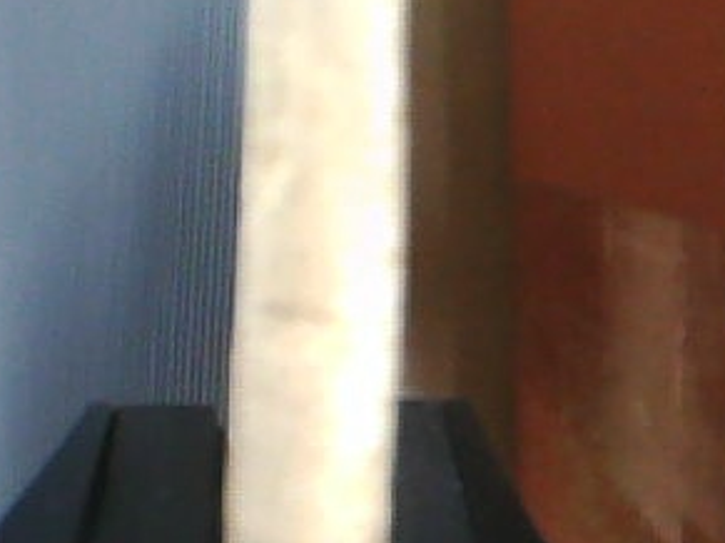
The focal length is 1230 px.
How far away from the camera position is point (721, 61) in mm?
140

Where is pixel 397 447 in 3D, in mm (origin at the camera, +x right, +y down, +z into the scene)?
(3, 14, 101)

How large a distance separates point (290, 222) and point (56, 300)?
240 mm

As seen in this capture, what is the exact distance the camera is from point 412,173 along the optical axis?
0.26 meters

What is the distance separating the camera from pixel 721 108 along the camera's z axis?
14.0cm

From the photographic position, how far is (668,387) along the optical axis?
0.529 feet

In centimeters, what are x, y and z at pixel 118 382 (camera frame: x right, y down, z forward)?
(-6.0, 2.7, 30.3)

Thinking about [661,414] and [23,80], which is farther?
[23,80]

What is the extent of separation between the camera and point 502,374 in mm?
256

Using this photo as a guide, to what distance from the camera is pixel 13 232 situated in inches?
12.04

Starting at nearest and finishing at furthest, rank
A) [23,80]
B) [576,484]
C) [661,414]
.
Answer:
[661,414] → [576,484] → [23,80]

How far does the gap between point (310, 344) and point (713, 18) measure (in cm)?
8.3

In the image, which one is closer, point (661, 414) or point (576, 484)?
point (661, 414)

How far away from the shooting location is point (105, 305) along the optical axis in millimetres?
305

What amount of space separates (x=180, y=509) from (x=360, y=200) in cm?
3.1

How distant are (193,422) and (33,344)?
0.699 ft

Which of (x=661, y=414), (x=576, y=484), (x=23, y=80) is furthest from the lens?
(x=23, y=80)

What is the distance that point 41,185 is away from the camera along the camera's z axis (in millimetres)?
307

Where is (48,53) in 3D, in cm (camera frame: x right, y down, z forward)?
(-8.1, -5.6, 30.9)

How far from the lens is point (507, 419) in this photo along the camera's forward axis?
0.839ft

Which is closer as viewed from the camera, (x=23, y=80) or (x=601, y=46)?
(x=601, y=46)

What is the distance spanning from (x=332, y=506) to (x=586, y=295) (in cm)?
11.9
